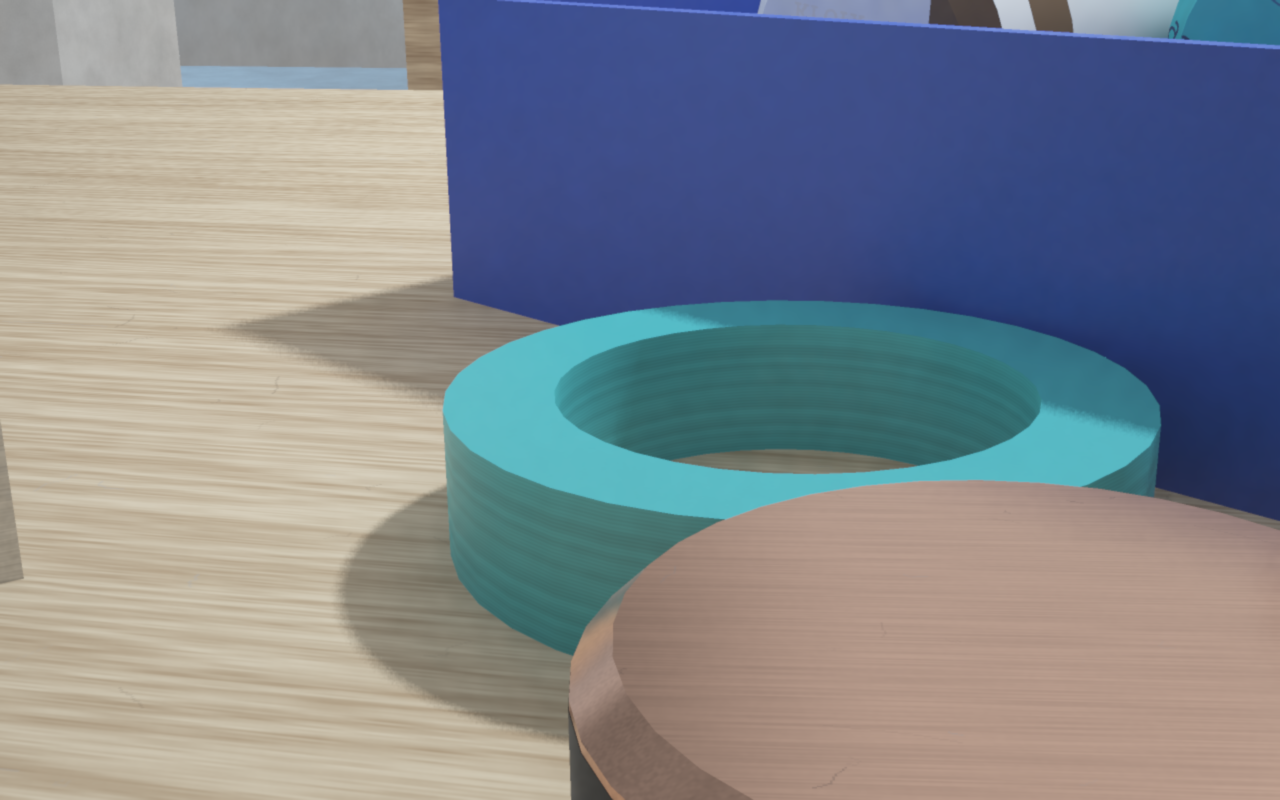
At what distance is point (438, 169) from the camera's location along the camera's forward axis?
0.59 m

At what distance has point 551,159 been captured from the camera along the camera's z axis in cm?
36.5

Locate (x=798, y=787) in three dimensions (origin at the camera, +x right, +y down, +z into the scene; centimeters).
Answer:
(1.2, 2.9, 11.9)

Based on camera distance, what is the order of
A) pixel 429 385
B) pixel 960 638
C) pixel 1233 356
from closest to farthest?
pixel 960 638 → pixel 1233 356 → pixel 429 385

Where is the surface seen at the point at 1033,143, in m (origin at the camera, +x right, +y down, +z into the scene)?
(0.068, -0.045, 0.273)

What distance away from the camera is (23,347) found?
0.37m

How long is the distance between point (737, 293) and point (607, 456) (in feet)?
0.39

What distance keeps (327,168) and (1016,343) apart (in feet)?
1.24

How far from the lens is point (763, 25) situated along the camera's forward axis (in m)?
0.31

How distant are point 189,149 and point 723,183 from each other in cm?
37.7

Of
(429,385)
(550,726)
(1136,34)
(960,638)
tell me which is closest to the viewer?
(960,638)

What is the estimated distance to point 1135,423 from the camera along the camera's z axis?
231 mm

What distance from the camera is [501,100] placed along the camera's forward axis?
0.37 metres

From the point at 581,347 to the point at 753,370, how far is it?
3.4cm

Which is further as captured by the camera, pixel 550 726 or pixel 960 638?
pixel 550 726

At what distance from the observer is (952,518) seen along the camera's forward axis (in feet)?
0.56

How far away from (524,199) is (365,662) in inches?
7.15

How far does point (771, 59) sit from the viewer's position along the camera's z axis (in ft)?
1.02

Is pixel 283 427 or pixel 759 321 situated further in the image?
pixel 283 427

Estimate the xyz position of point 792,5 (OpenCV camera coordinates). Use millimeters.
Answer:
(35, -90, 359)

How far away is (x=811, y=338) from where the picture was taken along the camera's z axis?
11.23 inches

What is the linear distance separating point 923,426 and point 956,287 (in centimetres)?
2.9

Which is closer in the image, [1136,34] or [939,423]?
[939,423]
